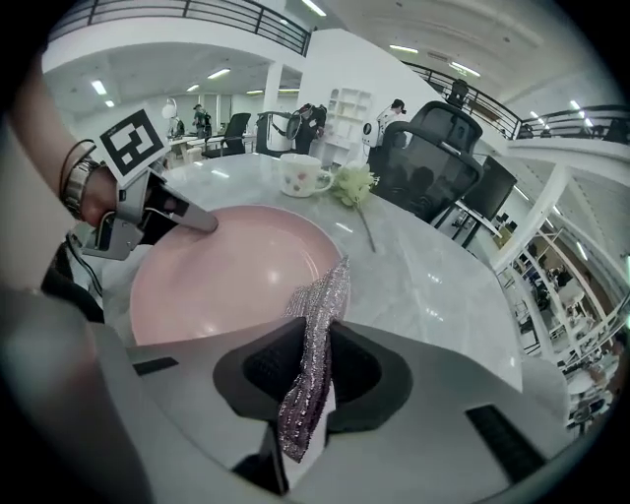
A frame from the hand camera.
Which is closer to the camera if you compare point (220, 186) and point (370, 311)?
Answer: point (370, 311)
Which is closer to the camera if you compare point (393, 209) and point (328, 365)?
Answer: point (328, 365)
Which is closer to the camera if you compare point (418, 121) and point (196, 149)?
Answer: point (418, 121)
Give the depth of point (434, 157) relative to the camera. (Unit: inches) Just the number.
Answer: 18.8
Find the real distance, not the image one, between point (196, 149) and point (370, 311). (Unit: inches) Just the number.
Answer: 122.0
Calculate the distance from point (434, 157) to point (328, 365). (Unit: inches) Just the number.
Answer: 30.7
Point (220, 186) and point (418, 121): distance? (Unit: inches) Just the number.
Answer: 31.1
